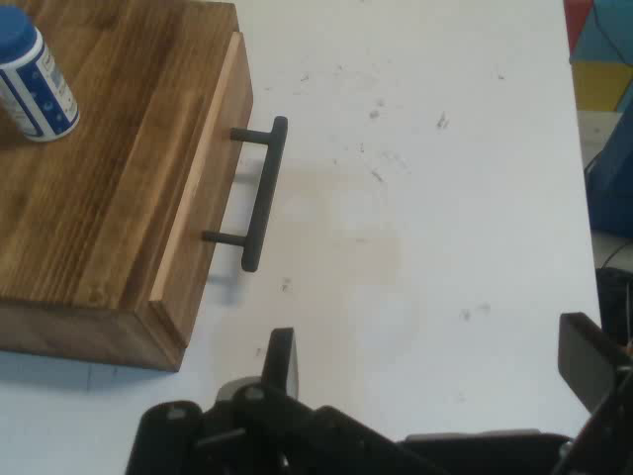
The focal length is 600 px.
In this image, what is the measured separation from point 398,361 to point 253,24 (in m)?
0.494

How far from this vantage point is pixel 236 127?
652mm

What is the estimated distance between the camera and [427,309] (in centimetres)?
58.4

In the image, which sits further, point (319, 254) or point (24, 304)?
point (319, 254)

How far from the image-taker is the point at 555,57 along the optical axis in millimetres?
760

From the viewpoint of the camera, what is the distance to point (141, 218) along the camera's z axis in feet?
1.587

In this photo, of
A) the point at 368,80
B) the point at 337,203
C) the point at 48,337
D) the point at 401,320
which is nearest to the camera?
the point at 48,337

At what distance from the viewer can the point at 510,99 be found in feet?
2.379

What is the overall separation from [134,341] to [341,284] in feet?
0.682

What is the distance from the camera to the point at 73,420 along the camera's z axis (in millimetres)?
532

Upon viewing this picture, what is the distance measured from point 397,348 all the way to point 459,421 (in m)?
0.083

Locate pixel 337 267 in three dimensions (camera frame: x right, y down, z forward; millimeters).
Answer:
(21, 32, 610)

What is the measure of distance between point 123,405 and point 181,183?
206 millimetres

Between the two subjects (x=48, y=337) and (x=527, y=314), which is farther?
(x=527, y=314)

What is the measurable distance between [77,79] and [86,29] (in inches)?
2.71

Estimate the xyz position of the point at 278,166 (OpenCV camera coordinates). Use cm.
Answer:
(-3.9, -7.1, 60.8)

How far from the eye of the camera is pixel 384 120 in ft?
2.332

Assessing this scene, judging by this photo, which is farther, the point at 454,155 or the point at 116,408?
the point at 454,155

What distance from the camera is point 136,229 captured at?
18.81 inches

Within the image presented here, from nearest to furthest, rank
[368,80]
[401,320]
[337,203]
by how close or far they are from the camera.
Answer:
1. [401,320]
2. [337,203]
3. [368,80]

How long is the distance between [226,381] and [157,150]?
0.216 metres

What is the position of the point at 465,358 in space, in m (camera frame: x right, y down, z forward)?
(0.138, 0.113, 0.558)

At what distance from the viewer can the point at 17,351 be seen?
557 mm
